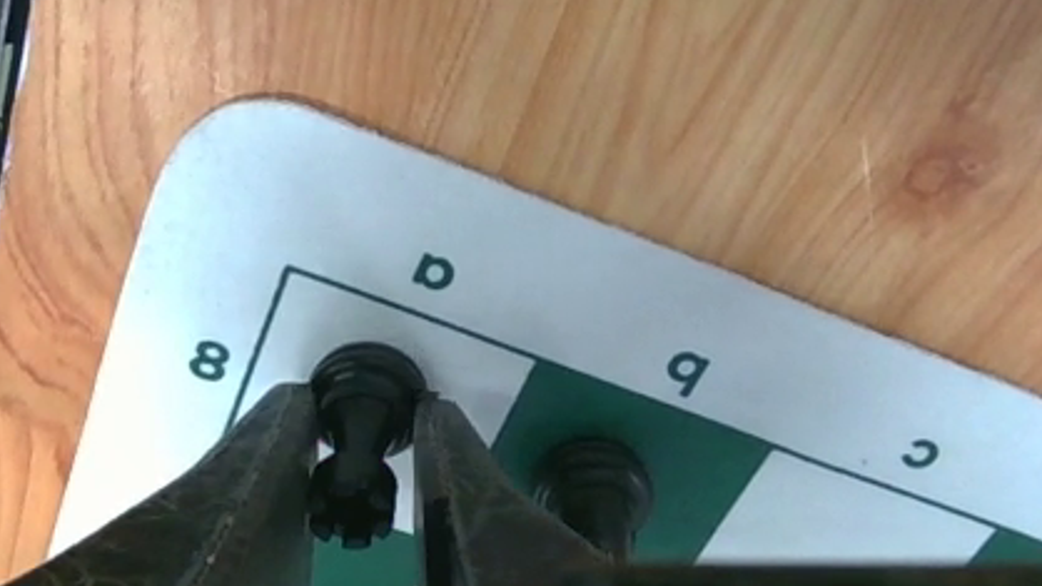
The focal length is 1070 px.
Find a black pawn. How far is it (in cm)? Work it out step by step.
Location: (365, 382)
Edges: (362, 548), (370, 346)
Size in the image = √((370 - 362)² + (548 - 346)²) = 202 px
Real size ≈ 2.7 cm
Depth = focal length × real size / size in the image = 1070 × 2.7 / 202 = 14.3 cm
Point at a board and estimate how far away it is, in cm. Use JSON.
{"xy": [836, 450], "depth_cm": 15.3}
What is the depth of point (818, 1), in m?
0.126
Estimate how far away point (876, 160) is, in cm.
13.4
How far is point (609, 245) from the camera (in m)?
0.141
